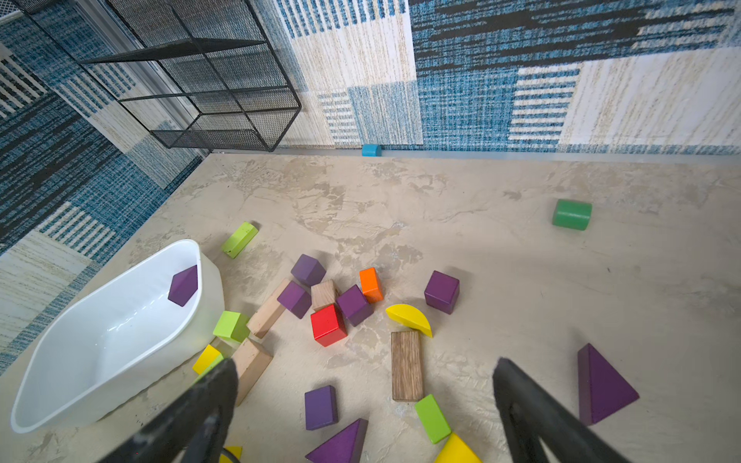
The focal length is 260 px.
How far must the arm move sideways so the gripper is aligned with the purple cube @ x=444, y=286?
A: 8.3 centimeters to the right B: 8.3 centimeters to the left

A

How far must the arm move sideways so the gripper is aligned with the small dark-purple wooden block @ x=183, y=286?
A: 28.9 centimeters to the right B: 28.9 centimeters to the left

B

remaining gripper advance to the small dark-purple wooden block @ x=183, y=286?
A: 89.0 centimeters B: 26.2 centimeters C: 48.3 centimeters

B

How far is the purple cube @ x=444, y=286 in front of your fingers, counting only the gripper's forward direction?
A: 34.8 centimeters B: 73.1 centimeters C: 16.6 centimeters D: 7.9 centimeters

C

